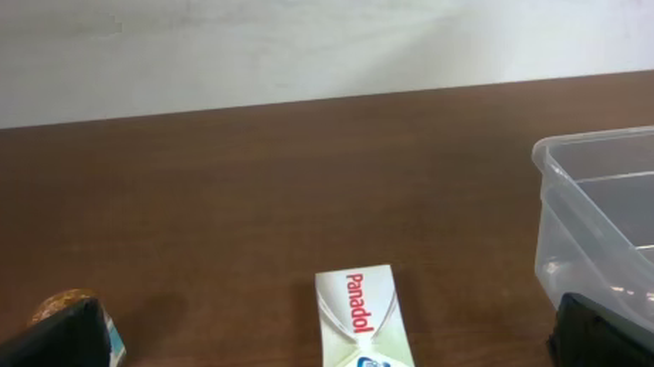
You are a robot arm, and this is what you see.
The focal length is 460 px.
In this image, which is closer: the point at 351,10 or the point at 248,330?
The point at 248,330
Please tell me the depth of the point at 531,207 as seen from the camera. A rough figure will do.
389 mm
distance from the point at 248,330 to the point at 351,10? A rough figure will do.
403 mm
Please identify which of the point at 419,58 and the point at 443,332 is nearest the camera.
The point at 443,332
